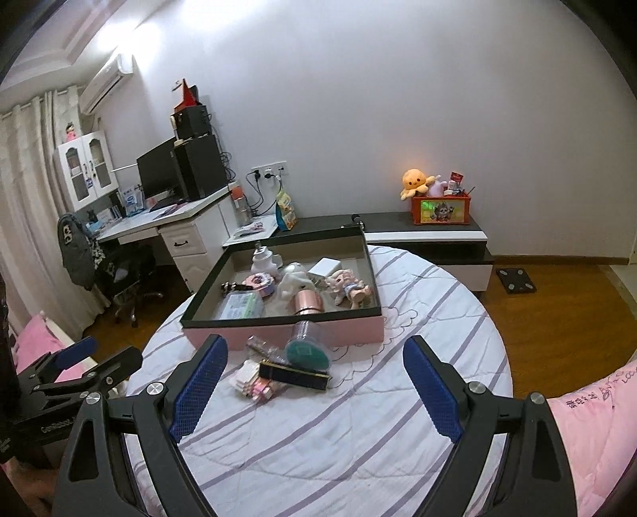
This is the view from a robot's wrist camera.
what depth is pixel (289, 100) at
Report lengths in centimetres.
117.8 cm
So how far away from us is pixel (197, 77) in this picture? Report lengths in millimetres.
1139 mm
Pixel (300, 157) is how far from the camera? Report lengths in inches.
54.1 in
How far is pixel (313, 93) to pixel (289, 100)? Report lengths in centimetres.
14.7 cm
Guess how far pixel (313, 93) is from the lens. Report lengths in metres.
1.129 m
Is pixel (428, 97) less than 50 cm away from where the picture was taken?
Nope
